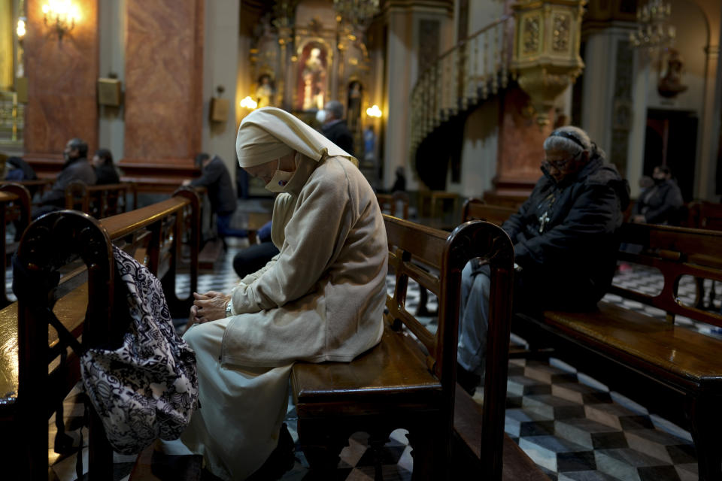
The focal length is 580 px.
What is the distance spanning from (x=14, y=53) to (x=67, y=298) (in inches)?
496

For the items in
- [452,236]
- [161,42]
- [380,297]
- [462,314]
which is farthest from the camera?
[161,42]

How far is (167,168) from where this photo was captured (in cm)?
816

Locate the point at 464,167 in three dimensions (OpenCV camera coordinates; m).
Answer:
(1.95, -1.37, 10.96)

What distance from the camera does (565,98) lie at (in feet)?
32.2

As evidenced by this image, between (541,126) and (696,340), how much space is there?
761 centimetres

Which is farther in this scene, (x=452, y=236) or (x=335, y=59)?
(x=335, y=59)

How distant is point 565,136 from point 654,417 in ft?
4.97

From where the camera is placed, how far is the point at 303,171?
2.00 meters

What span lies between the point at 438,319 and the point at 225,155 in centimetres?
779

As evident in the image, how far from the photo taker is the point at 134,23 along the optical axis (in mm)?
8062

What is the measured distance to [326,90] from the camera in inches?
684

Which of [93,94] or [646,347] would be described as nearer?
[646,347]

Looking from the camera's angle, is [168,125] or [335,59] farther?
[335,59]

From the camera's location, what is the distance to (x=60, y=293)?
200 cm

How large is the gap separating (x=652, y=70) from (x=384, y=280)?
16087mm

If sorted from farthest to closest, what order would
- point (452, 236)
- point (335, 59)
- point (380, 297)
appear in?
point (335, 59) > point (380, 297) > point (452, 236)

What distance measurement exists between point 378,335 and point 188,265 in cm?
465

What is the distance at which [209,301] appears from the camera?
212cm

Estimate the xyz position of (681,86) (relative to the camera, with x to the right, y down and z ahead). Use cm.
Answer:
(828, -397, 1500)

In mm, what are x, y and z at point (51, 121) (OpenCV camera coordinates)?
(-4460, -1718, 8375)

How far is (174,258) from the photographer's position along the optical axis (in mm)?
4121

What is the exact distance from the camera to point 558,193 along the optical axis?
3295mm
